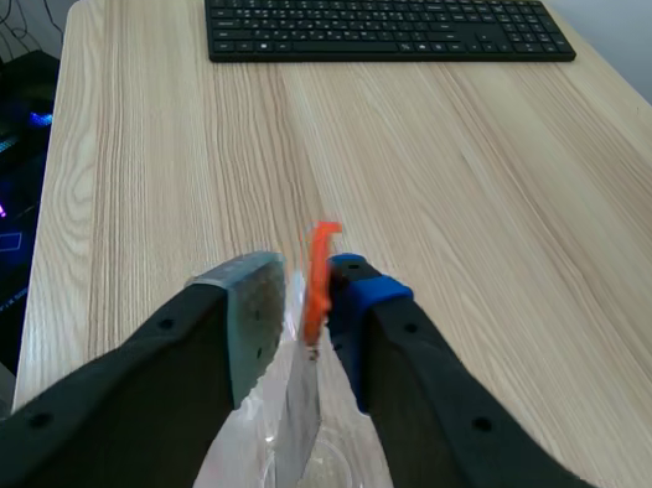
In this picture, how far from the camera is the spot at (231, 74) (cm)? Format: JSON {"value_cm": 48.0}
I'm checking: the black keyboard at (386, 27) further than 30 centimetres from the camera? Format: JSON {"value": true}
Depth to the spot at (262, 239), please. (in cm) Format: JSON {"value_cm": 35.4}
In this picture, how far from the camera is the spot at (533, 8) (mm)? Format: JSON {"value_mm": 604}
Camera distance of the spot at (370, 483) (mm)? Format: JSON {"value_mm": 254}
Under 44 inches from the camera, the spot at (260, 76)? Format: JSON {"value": true}
